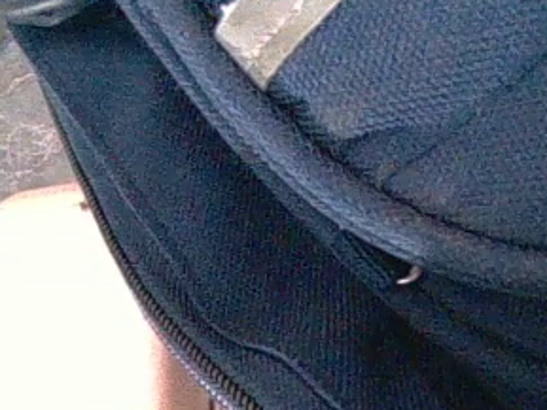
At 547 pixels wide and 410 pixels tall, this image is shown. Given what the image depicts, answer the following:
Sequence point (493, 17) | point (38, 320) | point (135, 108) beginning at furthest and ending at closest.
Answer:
point (38, 320) → point (135, 108) → point (493, 17)

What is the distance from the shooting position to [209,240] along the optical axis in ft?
0.394

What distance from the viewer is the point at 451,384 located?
0.095 metres

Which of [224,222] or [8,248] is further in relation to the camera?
[8,248]

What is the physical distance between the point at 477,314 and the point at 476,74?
31 mm

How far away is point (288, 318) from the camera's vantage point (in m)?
0.105

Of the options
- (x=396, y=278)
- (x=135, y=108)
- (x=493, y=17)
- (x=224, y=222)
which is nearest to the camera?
(x=493, y=17)

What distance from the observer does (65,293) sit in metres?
0.171

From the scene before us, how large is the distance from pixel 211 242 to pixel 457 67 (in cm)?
5.3

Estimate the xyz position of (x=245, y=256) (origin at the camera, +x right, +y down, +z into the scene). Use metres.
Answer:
(-0.004, 0.008, 0.117)

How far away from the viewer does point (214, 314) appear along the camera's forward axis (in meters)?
0.108

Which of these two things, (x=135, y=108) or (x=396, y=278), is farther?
(x=135, y=108)

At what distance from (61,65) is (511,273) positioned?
0.111 metres

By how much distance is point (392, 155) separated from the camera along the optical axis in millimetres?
86

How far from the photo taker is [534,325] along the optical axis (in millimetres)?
90

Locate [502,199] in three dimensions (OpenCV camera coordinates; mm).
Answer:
(26, -1, 82)

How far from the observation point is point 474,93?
8.3 cm

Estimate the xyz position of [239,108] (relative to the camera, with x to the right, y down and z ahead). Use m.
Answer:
(-0.004, -0.011, 0.092)

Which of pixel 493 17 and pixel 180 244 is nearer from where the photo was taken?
pixel 493 17

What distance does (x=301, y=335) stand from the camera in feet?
0.336

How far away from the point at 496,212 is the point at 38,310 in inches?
4.90
